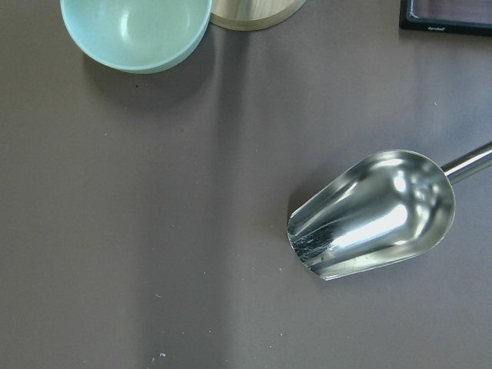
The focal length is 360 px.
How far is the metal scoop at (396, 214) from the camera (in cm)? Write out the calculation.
Physical size ~ 9.9 cm
Edge pixels: (379, 152), (409, 258)
Size in the image = sqrt((409 - 379)**2 + (258 - 152)**2) = 110 px
Distance = focal length * physical size / size in the image = 360 * 9.9 / 110 = 32.4 cm
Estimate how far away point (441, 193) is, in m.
0.310
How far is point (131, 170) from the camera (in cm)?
36.0
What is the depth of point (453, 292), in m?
0.345
